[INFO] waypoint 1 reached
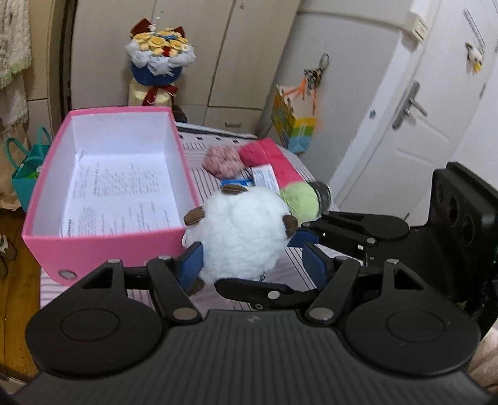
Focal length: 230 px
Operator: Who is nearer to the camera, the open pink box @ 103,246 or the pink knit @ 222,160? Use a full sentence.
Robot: Of the two, the open pink box @ 103,246 and the pink knit @ 222,160, the one nearest the camera is the open pink box.
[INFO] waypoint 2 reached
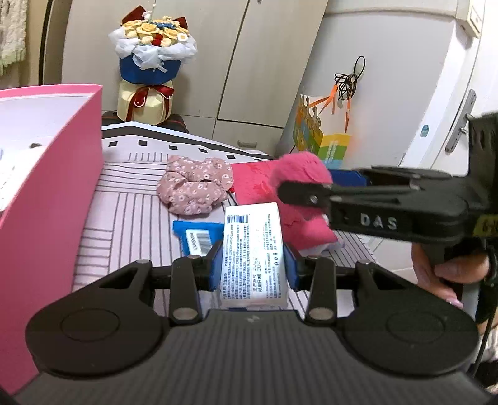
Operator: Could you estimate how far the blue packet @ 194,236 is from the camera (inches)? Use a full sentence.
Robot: The distance between the lens and the blue packet @ 194,236 is 8.2 inches.
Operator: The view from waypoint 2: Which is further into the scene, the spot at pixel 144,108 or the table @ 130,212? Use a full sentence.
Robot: Of the spot at pixel 144,108 and the table @ 130,212, the more distant from the viewpoint is the spot at pixel 144,108.
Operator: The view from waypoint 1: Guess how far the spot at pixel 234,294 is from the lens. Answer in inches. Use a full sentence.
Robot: Relative to the camera, the spot at pixel 234,294 sits at a depth of 5.5 inches.
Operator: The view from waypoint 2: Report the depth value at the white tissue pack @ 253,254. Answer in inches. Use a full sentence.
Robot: The camera sees the white tissue pack @ 253,254 at a depth of 5.6 inches.
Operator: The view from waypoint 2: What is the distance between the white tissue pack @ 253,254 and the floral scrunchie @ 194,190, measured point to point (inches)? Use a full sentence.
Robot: The segment joining the white tissue pack @ 253,254 and the floral scrunchie @ 194,190 has a length of 4.6 inches.
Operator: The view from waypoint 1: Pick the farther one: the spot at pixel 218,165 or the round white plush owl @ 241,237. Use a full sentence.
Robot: For the spot at pixel 218,165 versus the round white plush owl @ 241,237, the deeper object is the spot at pixel 218,165.
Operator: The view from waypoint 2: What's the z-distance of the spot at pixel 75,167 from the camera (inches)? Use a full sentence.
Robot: The z-distance from the camera to the spot at pixel 75,167 is 6.3 inches.
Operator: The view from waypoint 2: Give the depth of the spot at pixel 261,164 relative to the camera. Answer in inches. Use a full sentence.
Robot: The photo places the spot at pixel 261,164 at a depth of 13.6 inches.
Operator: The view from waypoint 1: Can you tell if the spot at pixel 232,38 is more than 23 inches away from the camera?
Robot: Yes.
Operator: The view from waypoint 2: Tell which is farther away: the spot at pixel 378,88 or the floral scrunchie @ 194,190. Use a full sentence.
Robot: Measured from the camera, the farther of the spot at pixel 378,88 and the floral scrunchie @ 194,190 is the spot at pixel 378,88.
